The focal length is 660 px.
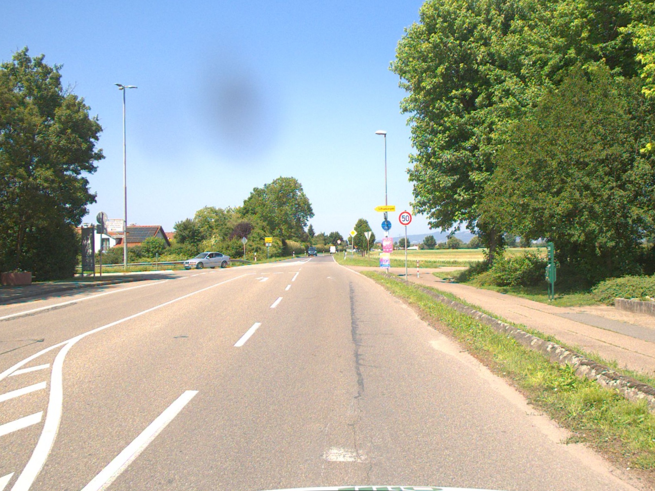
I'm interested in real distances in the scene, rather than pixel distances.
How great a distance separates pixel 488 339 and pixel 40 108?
29761 mm

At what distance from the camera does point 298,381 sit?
7307mm

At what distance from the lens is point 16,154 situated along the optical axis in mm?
30236

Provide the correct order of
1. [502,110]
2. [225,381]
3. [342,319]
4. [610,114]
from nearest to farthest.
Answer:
[225,381] < [342,319] < [610,114] < [502,110]

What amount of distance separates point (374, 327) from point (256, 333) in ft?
7.48

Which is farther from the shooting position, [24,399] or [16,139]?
[16,139]

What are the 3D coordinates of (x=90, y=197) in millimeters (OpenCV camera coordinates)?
(-12488, -2409, 35385)

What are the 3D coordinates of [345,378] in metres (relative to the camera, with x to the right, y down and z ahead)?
(0.21, 1.45, 7.54)

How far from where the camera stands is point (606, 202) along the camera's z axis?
770 inches

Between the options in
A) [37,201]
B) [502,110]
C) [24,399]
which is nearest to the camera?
[24,399]

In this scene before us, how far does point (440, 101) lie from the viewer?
3116 cm

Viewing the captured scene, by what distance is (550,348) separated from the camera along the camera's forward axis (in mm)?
8287

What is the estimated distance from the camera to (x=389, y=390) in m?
6.92

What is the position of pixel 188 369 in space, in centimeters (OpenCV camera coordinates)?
(-167, 143, 806)

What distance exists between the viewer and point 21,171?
2940 cm

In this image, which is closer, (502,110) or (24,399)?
(24,399)

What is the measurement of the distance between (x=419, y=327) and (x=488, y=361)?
3.66m

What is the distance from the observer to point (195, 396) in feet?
21.8

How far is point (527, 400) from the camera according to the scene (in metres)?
6.57

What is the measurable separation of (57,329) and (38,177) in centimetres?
1946

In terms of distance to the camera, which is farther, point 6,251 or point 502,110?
point 6,251

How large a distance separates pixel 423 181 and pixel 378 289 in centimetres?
1230

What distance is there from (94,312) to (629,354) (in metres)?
12.1
